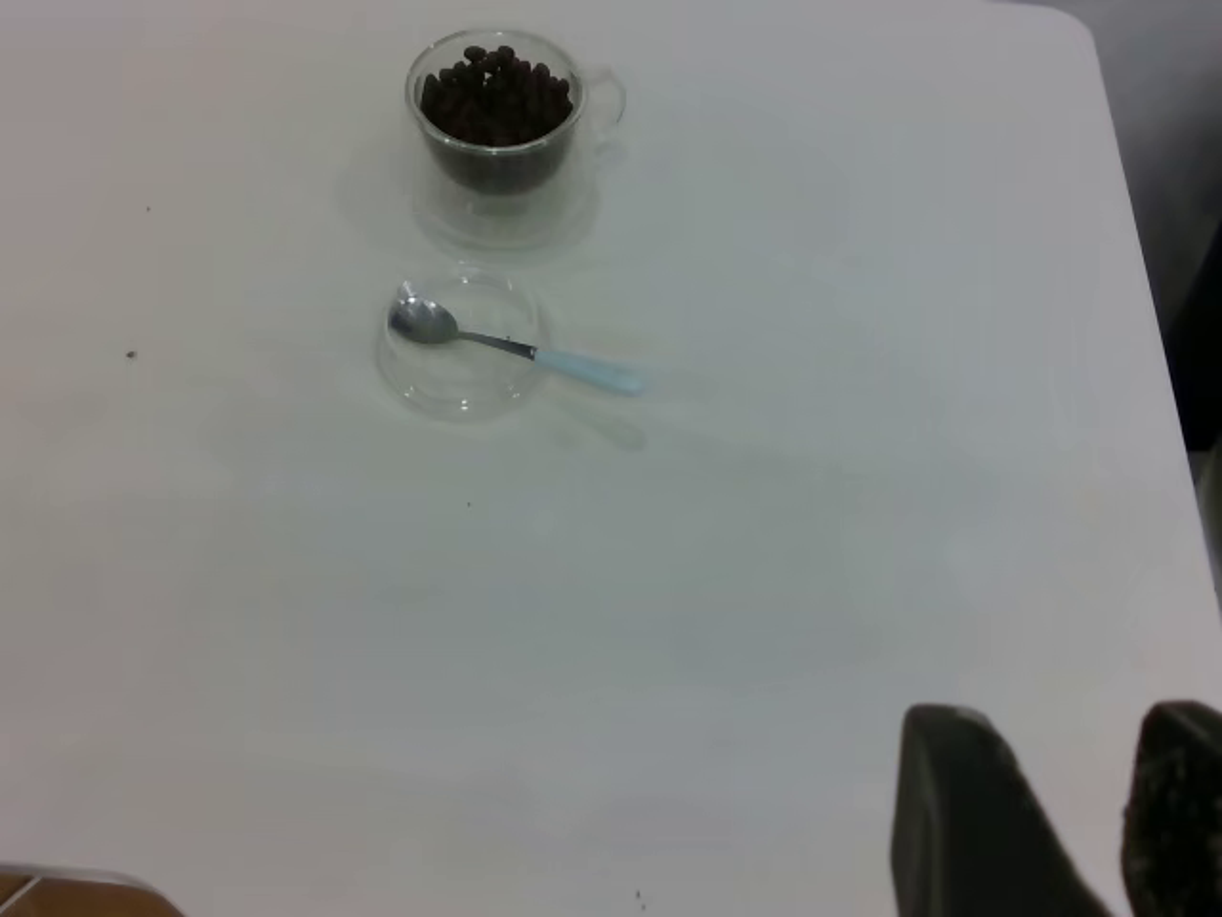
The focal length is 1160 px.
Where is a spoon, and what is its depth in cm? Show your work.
Position in the image: (422, 319)
Endpoints: (394, 307), (624, 395)
Span in pixels = √((624 - 394)² + (395 - 307)²) = 246 px
Physical span ≈ 12.3 cm
Distance = focal length · physical span / span in pixels = 1160 · 12.3 / 246 = 58.0 cm
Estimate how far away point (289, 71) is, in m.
0.672
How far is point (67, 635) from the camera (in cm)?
48.7
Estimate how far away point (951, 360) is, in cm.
58.0
